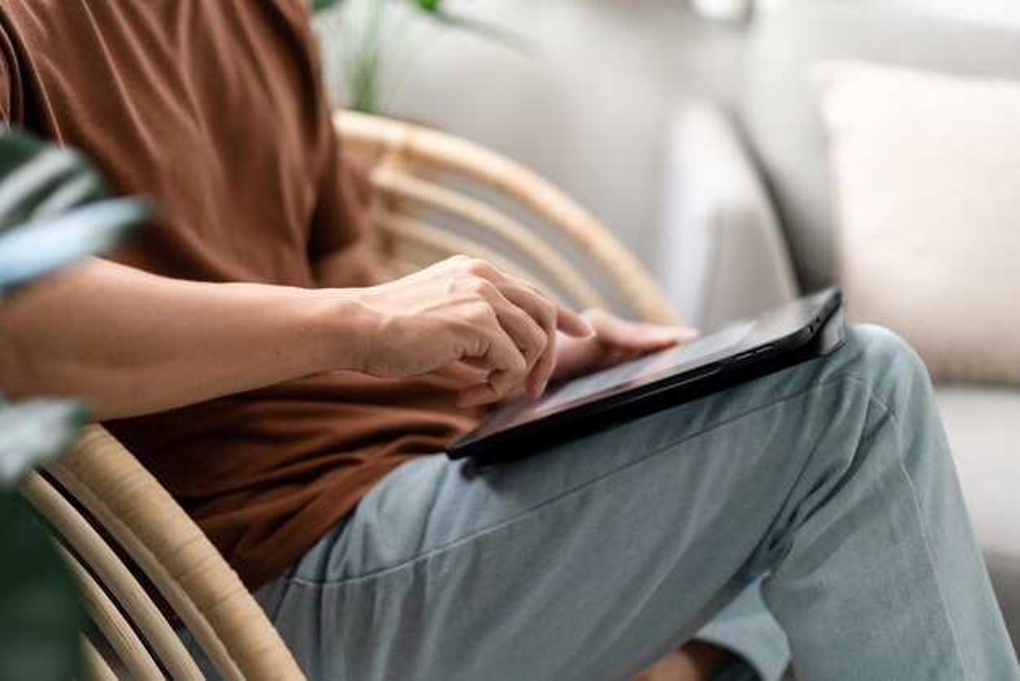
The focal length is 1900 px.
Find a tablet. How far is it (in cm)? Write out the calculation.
Position in the image: (659, 378)
Edge pixels: (447, 453), (841, 316)
Apparent size = √((841 − 447)² + (453 − 316)²) = 417 px
Real size ≈ 23.5 cm
Depth = focal length × real size / apparent size = 1900 × 23.5 / 417 = 107.1 cm
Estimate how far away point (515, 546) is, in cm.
107.5
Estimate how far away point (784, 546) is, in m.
1.11
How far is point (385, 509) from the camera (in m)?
1.11
